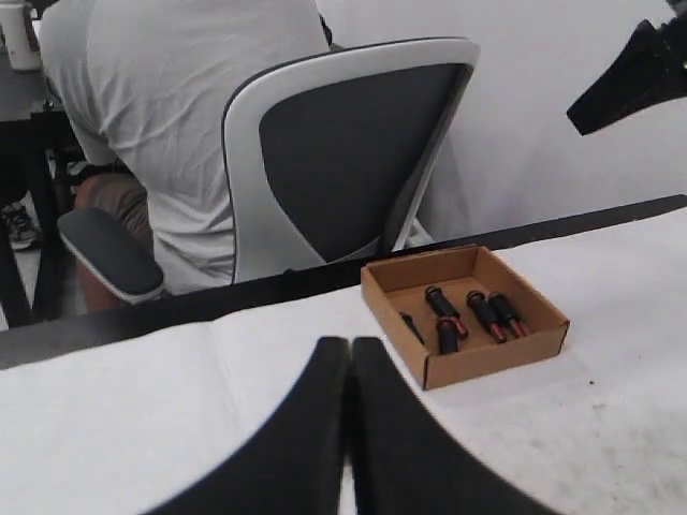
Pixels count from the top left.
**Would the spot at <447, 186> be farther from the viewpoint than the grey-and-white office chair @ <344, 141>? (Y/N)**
Y

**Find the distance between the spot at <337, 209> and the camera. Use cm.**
78.3

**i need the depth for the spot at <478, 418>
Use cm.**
44.6

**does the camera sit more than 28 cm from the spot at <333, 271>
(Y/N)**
Y

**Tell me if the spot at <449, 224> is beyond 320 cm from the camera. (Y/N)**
N

